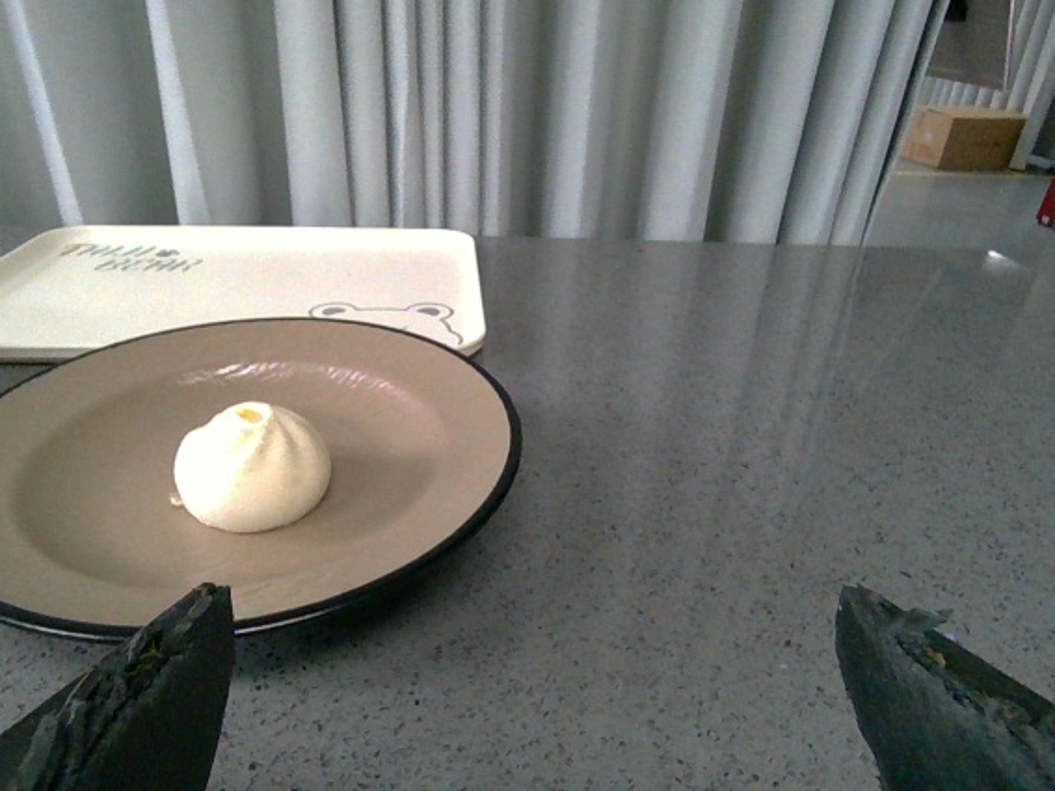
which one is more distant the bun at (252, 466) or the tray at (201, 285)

The tray.

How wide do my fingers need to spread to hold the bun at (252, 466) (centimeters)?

6 centimeters.

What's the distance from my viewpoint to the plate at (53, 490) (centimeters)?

29 centimeters.

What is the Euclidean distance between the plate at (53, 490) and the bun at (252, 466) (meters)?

0.09 meters.

